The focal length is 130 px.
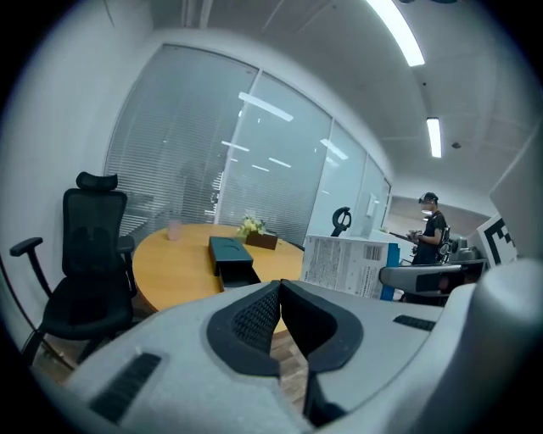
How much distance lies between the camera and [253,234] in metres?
0.79

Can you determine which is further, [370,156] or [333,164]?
[370,156]

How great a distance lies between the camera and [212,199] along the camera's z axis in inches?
40.69

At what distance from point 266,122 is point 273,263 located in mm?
1235

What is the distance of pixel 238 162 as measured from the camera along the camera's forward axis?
1.06 metres

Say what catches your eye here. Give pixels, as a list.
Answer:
- person [432, 228]

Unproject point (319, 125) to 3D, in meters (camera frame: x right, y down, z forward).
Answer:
(0.562, -1.134, 1.344)

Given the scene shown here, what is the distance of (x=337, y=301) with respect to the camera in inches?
2.62

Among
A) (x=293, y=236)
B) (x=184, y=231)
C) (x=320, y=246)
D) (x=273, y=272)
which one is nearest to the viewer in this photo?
(x=320, y=246)

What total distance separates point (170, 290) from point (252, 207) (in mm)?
976

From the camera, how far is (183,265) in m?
0.41

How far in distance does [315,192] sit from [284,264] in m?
1.13

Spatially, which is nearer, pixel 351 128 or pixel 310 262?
pixel 310 262

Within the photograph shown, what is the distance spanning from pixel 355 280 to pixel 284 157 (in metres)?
1.29

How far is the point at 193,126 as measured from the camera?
81.3 centimetres

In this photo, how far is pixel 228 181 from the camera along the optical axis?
105.7 centimetres

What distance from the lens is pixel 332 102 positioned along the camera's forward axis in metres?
1.35

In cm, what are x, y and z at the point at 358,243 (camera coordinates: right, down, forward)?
(12.6, 4.0, 17.0)
